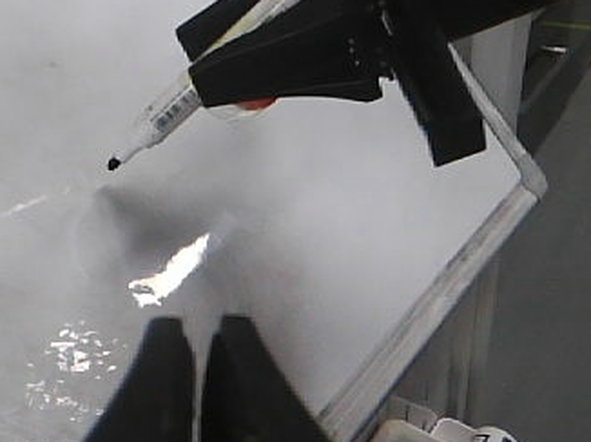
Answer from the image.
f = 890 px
Tell me how much farther the gripper must advance to line up with the marker @ (180, 100). No need to be exact.
10 inches
Check whether the end effector's approach axis comes within 0.8 inches of the marker @ (180, 100).
No
